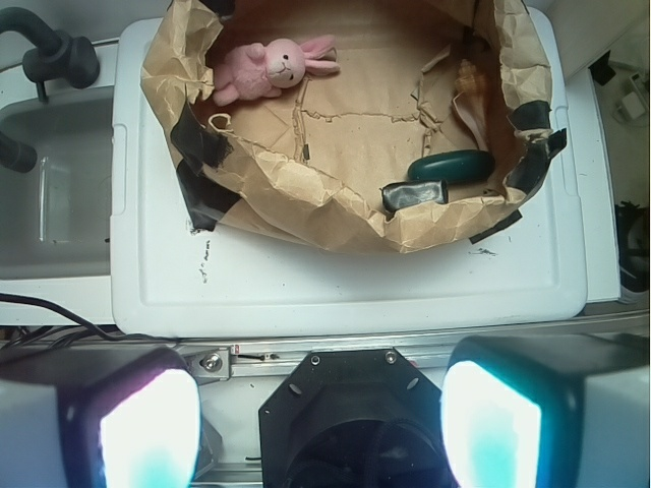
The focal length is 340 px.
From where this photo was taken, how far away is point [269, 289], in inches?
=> About 10.8 inches from the camera.
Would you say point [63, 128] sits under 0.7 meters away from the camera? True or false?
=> True.
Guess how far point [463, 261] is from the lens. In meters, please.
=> About 0.276 meters from the camera.
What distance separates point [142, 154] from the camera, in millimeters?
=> 286 millimeters, roughly.
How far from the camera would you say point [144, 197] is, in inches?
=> I'd estimate 11.2 inches.
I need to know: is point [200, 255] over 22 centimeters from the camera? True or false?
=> True.
